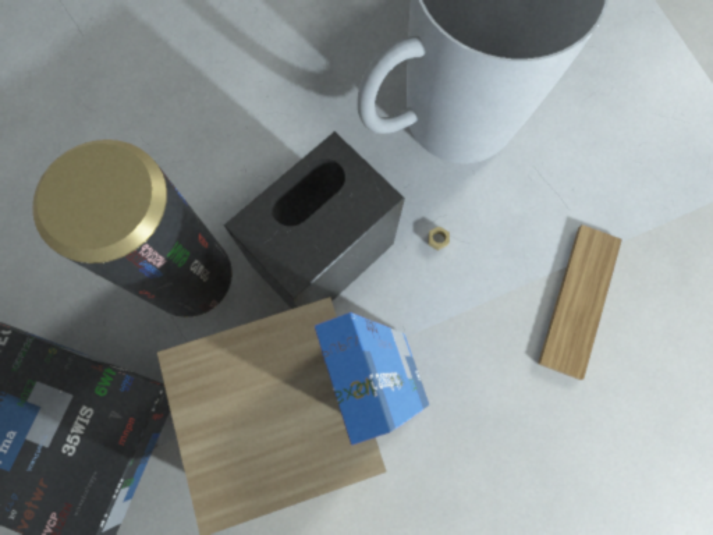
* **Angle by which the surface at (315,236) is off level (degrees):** 0
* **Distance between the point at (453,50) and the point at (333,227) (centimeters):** 10
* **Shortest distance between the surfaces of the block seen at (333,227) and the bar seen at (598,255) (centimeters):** 11
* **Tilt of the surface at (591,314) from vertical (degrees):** 90
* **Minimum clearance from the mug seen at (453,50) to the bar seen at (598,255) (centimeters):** 7
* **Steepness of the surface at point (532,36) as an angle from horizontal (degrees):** 85
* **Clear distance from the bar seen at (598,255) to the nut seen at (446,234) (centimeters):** 8
